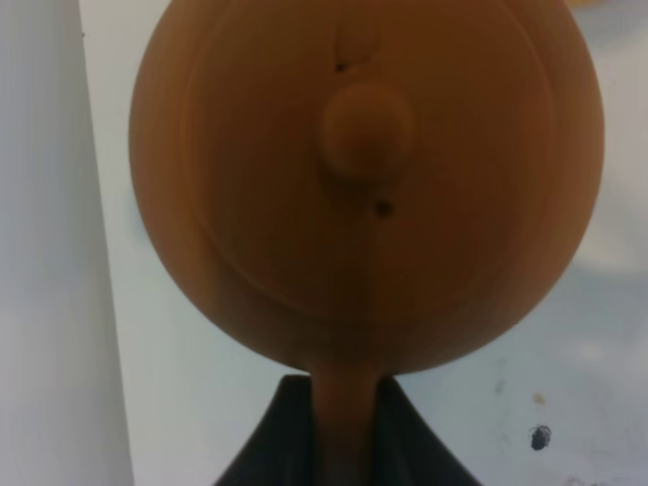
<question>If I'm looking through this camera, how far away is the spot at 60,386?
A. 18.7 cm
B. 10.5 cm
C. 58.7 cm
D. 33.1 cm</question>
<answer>D</answer>
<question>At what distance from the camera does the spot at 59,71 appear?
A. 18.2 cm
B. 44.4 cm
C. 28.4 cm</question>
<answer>C</answer>
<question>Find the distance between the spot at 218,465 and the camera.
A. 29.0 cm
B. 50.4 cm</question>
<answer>A</answer>
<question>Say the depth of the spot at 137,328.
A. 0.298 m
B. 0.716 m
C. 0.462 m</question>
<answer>A</answer>
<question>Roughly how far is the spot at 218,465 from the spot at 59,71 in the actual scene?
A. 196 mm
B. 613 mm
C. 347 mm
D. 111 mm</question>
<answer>A</answer>
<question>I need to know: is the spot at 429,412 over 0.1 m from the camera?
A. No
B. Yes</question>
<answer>B</answer>
